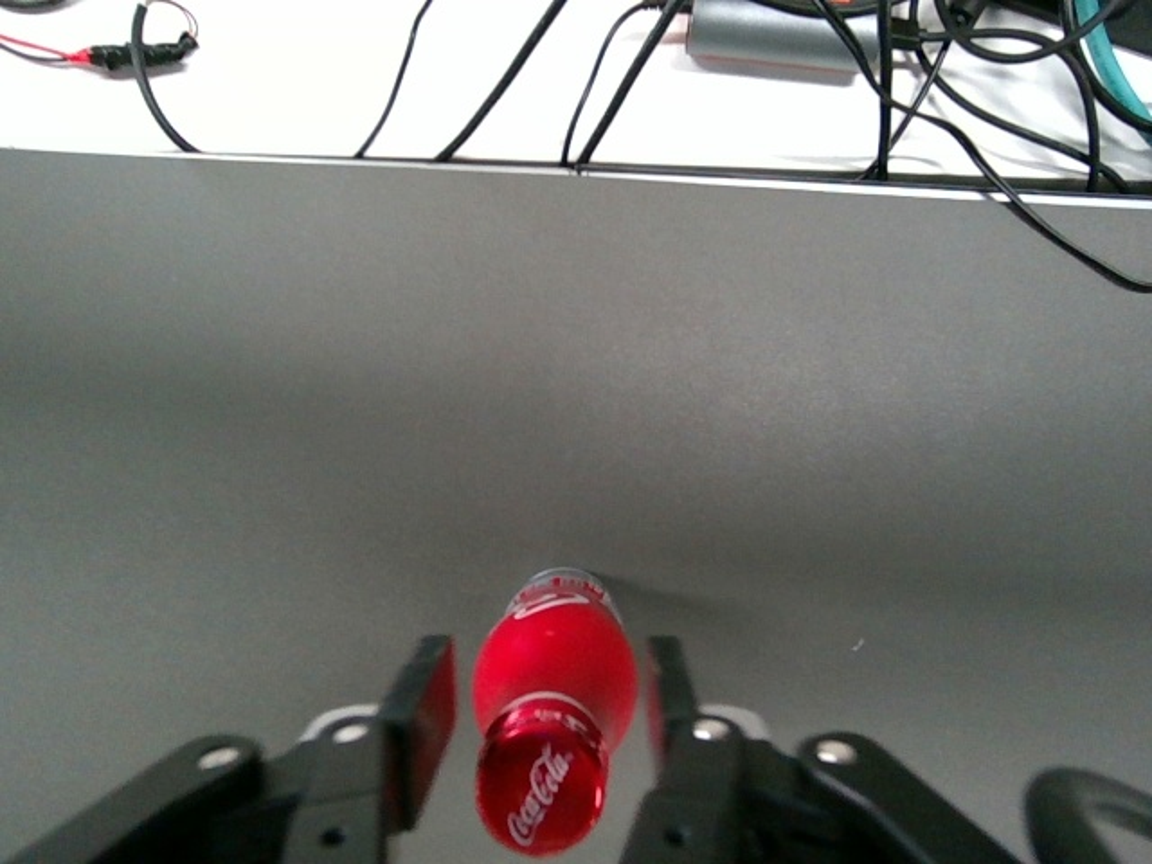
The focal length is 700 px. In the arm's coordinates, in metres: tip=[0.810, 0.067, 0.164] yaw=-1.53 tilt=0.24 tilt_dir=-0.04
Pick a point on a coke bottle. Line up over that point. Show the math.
Coke bottle: pixel (553, 681)
Where the gripper would land: (547, 640)
Error right in the picture ≈ 0.002 m
Error up in the picture ≈ -0.007 m
Picture right, in the arm's axes = (cos(yaw), sin(yaw)) = (cos(-1.53), sin(-1.53)) = (0.041, -0.999)
Picture up, in the arm's axes = (-sin(yaw), cos(yaw)) = (0.999, 0.041)
Move = error right · picture right + error up · picture up = 0.002 · (0.041, -0.999) + (-0.007) · (0.999, 0.041) = (-0.007, -0.002) m
Target = tip + move = (0.810, 0.067) + (-0.007, -0.002) = (0.803, 0.065) m
Distance to move = √((-0.007)² + (-0.002)²) = 0.007 m
Lined up before the move (within 0.02 m)? 0.007 < 0.02, so yes
